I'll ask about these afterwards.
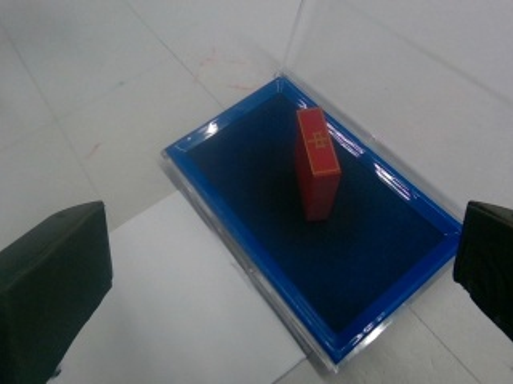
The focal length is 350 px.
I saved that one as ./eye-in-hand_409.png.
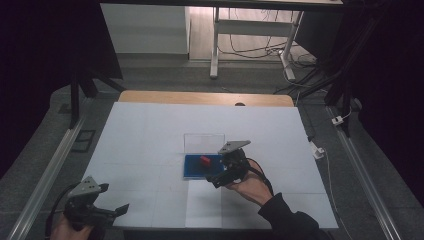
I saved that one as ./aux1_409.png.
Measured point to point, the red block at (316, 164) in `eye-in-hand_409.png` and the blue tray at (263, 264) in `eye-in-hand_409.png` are 54 millimeters apart.
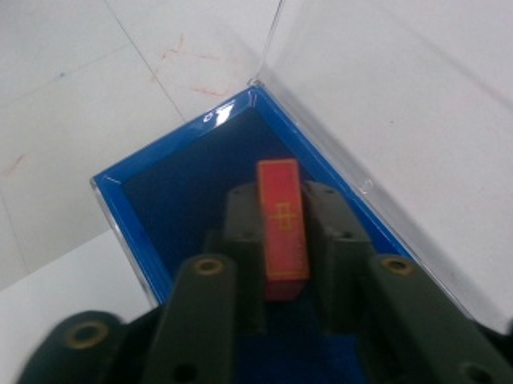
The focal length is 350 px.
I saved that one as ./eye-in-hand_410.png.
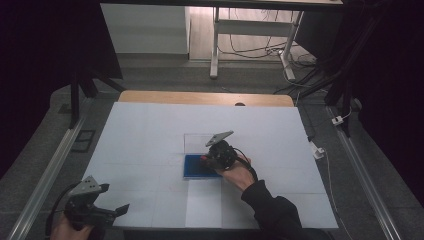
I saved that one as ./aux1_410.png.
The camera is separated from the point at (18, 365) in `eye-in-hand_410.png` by 129 millimeters.
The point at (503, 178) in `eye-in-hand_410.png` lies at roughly 150 millimeters from the camera.
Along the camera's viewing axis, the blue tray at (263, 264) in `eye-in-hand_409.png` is 155 millimeters out.
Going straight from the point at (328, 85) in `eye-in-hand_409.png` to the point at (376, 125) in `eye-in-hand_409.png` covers 42 millimeters.
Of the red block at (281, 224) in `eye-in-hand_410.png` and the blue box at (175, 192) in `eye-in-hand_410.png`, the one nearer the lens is the red block.
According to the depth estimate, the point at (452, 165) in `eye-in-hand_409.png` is 189 millimeters from the camera.
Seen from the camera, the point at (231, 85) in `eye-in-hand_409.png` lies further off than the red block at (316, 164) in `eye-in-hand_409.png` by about 100 millimeters.
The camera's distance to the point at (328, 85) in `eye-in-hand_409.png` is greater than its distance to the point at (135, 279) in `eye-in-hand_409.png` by 51 millimeters.
